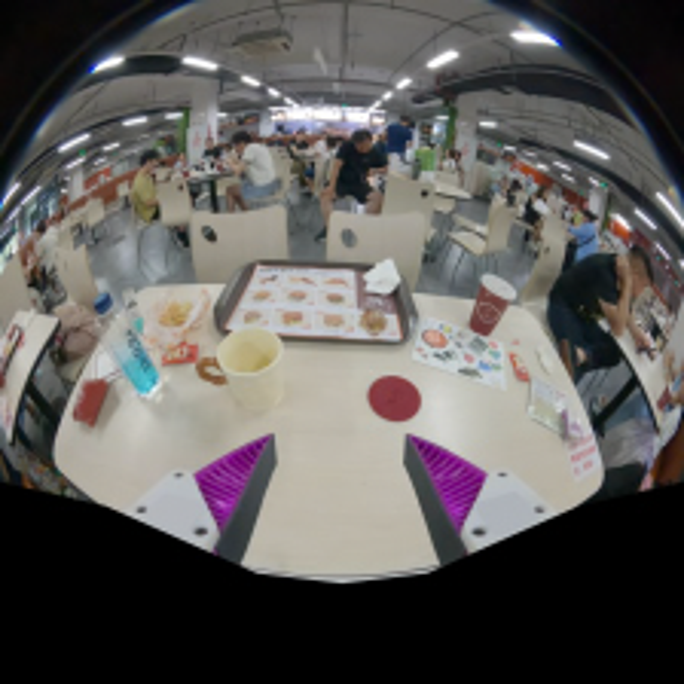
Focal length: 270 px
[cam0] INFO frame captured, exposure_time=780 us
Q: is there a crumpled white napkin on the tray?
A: yes, there's a crumpled white napkin at the tray's back right corner.
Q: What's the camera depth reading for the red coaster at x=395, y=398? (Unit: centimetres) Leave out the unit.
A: 43.0
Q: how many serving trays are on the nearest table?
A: just one
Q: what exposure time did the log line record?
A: the log recorded an exposure time of 780 us.
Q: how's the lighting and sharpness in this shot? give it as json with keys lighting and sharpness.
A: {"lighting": "bright indoor ceiling lights", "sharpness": "a bit soft and low-res"}
